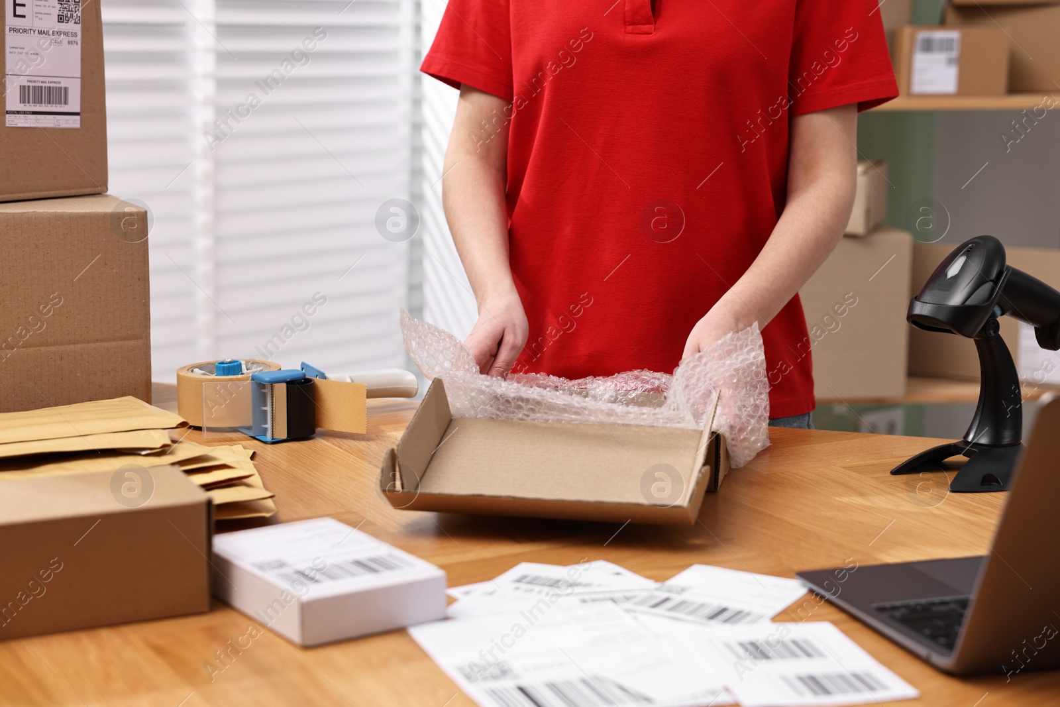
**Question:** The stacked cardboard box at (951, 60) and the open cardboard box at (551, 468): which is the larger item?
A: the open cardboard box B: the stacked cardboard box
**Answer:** A: the open cardboard box

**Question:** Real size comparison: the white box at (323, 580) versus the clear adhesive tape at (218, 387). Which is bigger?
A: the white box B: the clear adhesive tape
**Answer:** A: the white box

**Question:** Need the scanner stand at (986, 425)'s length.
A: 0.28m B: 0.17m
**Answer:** B: 0.17m

